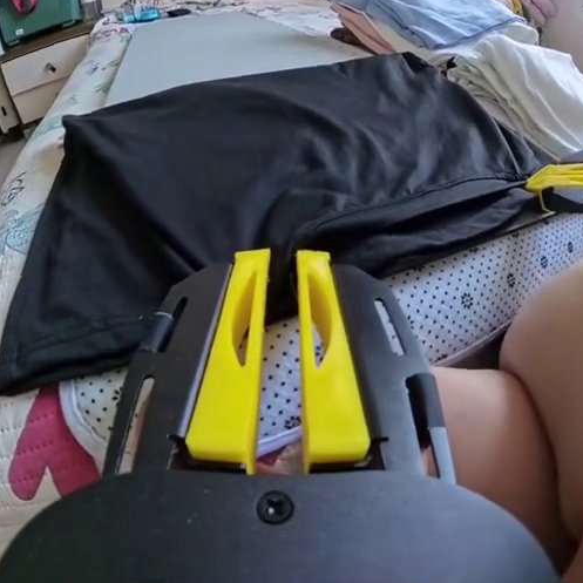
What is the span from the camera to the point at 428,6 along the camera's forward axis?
0.530 meters

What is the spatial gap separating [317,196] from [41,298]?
0.746 ft

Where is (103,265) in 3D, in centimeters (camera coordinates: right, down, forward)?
(-13.9, -1.6, 22.0)

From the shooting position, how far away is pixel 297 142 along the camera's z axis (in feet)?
1.014

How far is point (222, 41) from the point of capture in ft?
2.370

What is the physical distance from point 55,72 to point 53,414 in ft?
6.943

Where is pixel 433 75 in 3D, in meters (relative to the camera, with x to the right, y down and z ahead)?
(0.243, -0.352, 0.444)

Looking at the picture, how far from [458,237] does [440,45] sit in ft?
1.859

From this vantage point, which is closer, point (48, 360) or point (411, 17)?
point (48, 360)

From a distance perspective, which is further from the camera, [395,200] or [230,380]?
[395,200]

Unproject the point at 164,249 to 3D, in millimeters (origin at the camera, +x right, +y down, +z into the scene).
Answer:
(-89, -28, 220)

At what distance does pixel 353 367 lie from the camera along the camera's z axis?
0.081 m

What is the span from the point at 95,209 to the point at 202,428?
0.869 feet

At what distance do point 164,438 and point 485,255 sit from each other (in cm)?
27.3

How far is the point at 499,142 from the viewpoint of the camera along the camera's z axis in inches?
12.58

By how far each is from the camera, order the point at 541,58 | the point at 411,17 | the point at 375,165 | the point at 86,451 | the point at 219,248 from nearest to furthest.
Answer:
1. the point at 86,451
2. the point at 219,248
3. the point at 375,165
4. the point at 541,58
5. the point at 411,17

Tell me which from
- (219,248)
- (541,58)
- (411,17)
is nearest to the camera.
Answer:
(219,248)

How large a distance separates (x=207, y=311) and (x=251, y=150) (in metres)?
0.250

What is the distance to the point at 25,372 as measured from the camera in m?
0.162

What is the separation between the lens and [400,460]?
0.062m

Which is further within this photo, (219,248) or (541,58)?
(541,58)

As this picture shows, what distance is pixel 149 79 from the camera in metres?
0.520

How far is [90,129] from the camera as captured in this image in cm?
30.6
